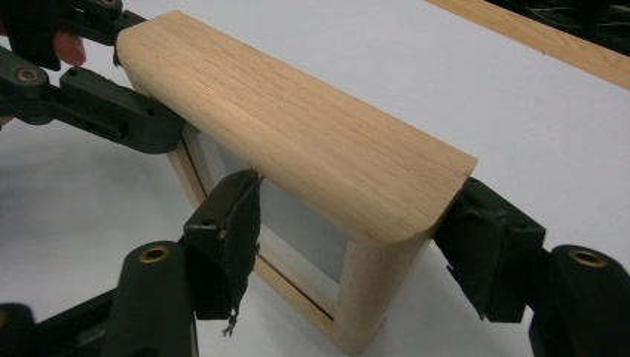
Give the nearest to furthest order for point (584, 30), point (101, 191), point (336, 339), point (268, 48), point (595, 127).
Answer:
point (336, 339), point (101, 191), point (595, 127), point (268, 48), point (584, 30)

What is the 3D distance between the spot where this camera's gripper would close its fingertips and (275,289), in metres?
0.083

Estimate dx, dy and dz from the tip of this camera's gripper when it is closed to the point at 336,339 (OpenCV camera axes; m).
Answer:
(0.002, 0.066, 0.036)

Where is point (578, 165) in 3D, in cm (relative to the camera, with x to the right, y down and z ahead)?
(18.4, -0.9, 22.1)

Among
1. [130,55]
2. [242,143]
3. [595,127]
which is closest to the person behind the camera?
[242,143]

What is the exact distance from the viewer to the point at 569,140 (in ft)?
0.773

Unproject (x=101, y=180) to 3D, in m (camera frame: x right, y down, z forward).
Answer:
(-0.149, 0.001, 0.225)

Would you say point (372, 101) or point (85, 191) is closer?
point (85, 191)

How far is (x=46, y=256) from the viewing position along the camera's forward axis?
192 millimetres

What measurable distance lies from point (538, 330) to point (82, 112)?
147 mm

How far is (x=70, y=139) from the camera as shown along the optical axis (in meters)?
0.251

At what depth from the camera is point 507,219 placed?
0.231 feet

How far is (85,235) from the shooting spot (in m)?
0.199

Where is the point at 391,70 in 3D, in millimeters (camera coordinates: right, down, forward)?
(71, -100, 295)

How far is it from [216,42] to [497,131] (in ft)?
0.712

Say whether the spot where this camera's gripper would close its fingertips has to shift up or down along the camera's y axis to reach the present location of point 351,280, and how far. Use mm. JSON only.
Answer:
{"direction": "down", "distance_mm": 18}

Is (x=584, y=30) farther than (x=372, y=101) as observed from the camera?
Yes

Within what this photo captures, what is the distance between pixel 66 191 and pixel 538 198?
1.036 feet

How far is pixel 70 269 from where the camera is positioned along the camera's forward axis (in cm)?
18.6

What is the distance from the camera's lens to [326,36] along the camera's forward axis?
1.097 ft

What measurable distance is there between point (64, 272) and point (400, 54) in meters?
0.313

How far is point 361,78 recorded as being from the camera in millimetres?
289

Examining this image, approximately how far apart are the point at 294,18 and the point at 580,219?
32.0 centimetres

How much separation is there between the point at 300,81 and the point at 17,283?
20.8 centimetres

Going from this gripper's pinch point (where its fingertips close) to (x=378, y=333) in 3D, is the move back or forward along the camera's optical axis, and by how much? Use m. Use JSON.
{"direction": "forward", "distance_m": 0.049}

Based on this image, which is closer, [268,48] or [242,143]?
[242,143]

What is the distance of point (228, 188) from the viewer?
8.2 cm
